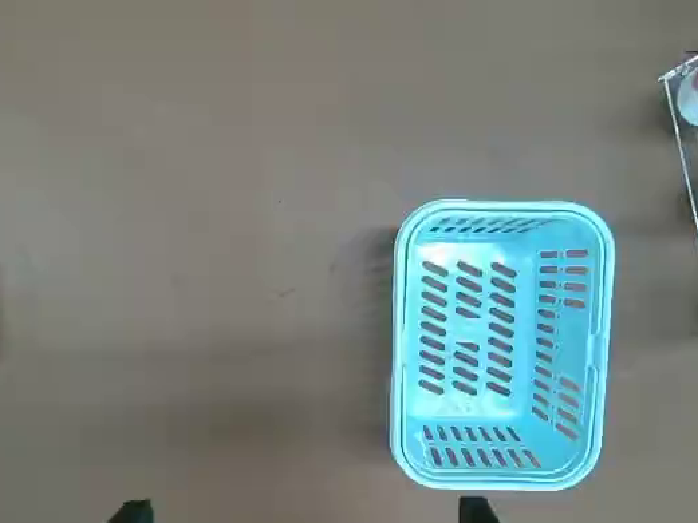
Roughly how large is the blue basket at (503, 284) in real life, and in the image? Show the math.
Real span: about 27.0 cm
Opposite edges: (498, 488), (506, 203)
Span in the image = sqrt((506 - 498)^2 + (488 - 203)^2) = 285 px
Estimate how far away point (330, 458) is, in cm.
65.7
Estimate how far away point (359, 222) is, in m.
0.623
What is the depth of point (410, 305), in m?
0.632
